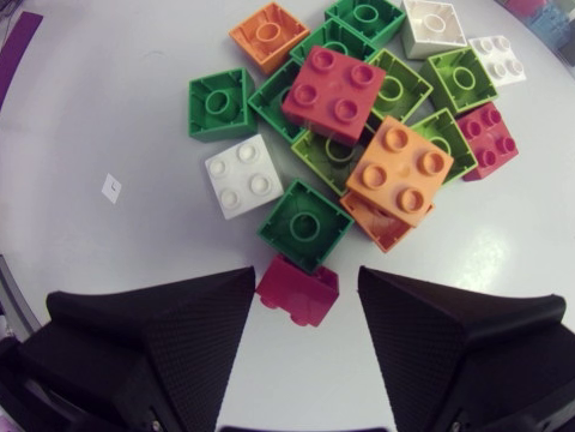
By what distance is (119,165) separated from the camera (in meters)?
0.161

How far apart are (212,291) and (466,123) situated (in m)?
0.129

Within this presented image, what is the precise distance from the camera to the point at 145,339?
0.152 ft

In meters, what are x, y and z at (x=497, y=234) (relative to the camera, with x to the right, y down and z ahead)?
(0.120, 0.012, 0.123)

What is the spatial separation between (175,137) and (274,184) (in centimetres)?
7.7

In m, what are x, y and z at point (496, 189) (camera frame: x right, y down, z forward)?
(0.118, -0.014, 0.121)

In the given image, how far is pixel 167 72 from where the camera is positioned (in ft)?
0.499

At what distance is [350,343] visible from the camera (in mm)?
141

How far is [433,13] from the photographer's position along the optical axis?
0.338 feet

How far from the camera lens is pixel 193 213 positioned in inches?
5.98

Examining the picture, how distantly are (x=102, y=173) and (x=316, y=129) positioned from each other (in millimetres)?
159

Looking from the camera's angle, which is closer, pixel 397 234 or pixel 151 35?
pixel 397 234

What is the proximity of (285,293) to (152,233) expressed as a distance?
98 millimetres

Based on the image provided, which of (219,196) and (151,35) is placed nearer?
(219,196)

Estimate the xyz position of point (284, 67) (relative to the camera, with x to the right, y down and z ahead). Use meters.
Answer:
(-0.003, -0.070, 0.116)

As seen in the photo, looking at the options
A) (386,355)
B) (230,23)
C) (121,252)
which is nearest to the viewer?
(386,355)

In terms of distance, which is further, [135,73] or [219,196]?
[135,73]

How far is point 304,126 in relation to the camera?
0.112 meters

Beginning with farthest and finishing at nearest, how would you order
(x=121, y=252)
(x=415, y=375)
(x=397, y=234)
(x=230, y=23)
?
(x=121, y=252) > (x=230, y=23) > (x=397, y=234) > (x=415, y=375)

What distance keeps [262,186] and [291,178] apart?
23mm

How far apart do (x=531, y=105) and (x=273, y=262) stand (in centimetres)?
18.6

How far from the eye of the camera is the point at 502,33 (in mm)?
111

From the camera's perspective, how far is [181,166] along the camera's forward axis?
152 mm
